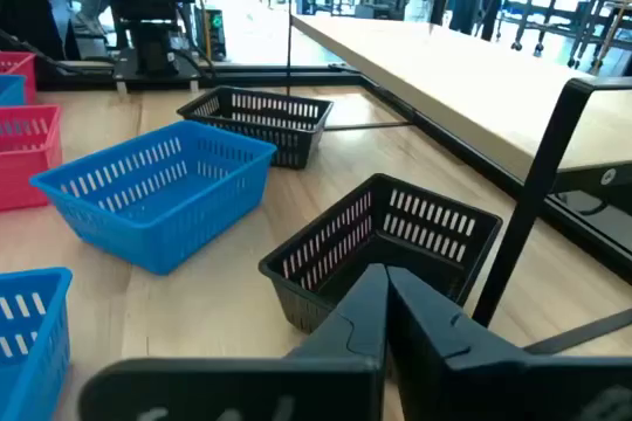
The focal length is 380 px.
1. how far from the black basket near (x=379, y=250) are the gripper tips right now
Approx. 224 millimeters
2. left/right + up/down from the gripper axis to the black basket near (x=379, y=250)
Right by 11 millimeters, down by 92 millimeters
